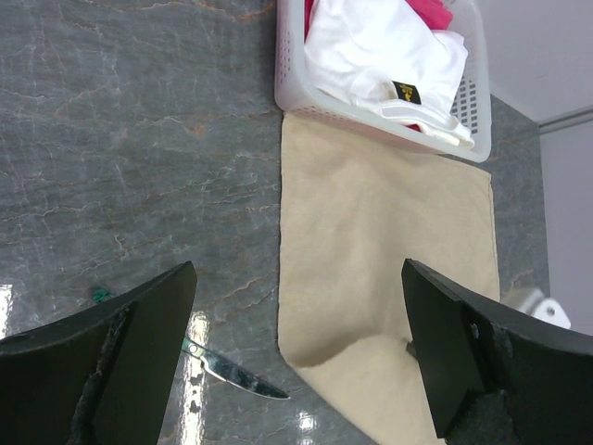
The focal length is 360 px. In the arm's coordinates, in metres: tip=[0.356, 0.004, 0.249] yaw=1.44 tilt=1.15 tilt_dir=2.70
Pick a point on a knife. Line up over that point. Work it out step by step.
Knife: at (232, 373)
Spot straight below the gripper: (161, 281)
Error right in the image: about 0.076 m
Error up in the image: about -0.093 m
Image right, in the arm's axes = (cos(yaw), sin(yaw)) = (cos(1.44), sin(1.44)) = (0.130, 0.991)
Image up, in the arm's axes = (-sin(yaw), cos(yaw)) = (-0.991, 0.130)
Move = error right * image right + error up * image up = 0.076 * (0.130, 0.991) + (-0.093) * (-0.991, 0.130) = (0.102, 0.063) m
Target = tip + move = (0.356, 0.004) + (0.102, 0.063) = (0.458, 0.067) m
Distance to move = sqrt(0.102^2 + 0.063^2) = 0.120 m
Lined up already (within 0.02 m)? 0.120 >= 0.02, so no
